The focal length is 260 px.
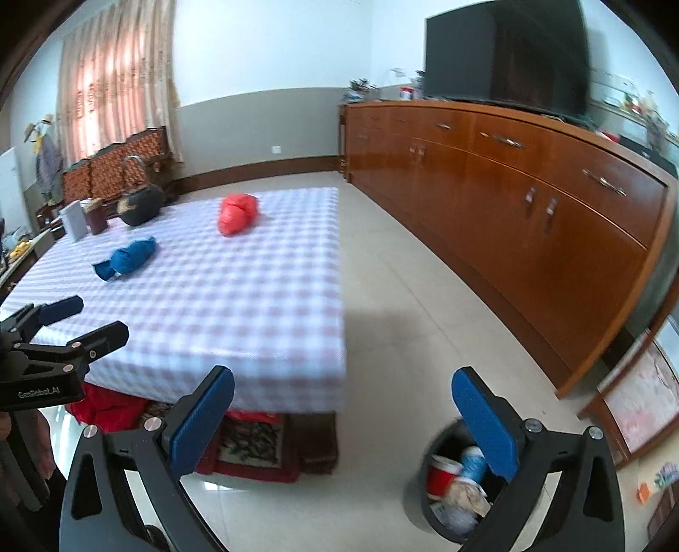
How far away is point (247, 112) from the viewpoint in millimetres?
2030

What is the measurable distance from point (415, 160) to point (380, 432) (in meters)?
1.25

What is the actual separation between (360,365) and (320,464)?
1.169 ft

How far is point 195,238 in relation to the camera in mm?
422

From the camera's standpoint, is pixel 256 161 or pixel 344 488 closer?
pixel 344 488

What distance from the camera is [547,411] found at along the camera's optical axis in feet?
1.84

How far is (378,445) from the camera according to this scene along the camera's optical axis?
556 mm

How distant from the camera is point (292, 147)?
2416 mm

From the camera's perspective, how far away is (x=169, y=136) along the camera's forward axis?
1865 millimetres

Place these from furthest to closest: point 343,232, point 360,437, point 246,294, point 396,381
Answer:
1. point 343,232
2. point 396,381
3. point 360,437
4. point 246,294

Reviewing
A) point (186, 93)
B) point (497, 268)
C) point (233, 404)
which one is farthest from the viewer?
point (186, 93)

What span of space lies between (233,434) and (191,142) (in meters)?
2.77

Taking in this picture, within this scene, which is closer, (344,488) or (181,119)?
(344,488)

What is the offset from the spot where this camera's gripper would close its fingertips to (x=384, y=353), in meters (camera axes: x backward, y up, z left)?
(-0.657, -0.151, -0.129)

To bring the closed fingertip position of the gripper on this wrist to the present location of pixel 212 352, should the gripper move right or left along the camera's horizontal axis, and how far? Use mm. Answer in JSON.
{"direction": "left", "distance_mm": 126}

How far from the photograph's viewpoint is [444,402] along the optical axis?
0.64 meters

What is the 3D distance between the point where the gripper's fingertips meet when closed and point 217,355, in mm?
153

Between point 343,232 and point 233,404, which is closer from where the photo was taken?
point 233,404

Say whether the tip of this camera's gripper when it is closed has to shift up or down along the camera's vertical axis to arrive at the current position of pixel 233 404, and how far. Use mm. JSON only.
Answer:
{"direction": "down", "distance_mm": 91}

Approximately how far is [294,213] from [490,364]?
29.12 inches

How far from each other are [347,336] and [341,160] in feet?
6.91

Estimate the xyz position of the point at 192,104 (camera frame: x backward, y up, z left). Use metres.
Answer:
(-1.774, 1.881, 1.502)

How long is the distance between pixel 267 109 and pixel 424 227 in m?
2.06

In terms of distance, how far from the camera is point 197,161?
218.1 cm

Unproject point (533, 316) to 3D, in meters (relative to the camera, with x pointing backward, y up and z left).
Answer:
(-0.711, -0.081, -0.647)

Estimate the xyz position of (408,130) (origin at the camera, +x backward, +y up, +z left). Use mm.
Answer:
(-1181, 874, -358)

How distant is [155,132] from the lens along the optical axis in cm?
169.3
